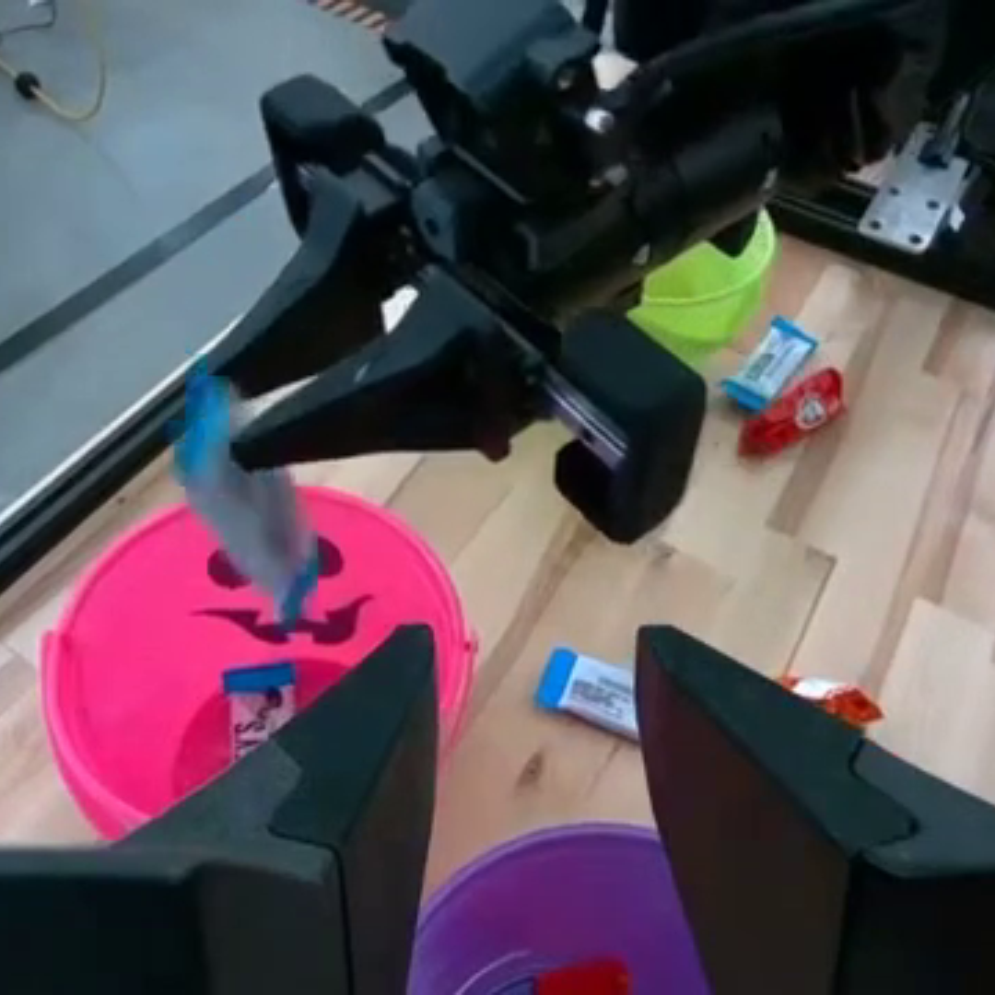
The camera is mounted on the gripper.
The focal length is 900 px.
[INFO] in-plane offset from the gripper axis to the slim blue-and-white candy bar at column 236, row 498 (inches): left by 3.0 / down by 1.3
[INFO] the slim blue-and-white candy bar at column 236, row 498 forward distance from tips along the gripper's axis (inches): 5.9
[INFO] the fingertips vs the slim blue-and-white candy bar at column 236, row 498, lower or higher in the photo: lower
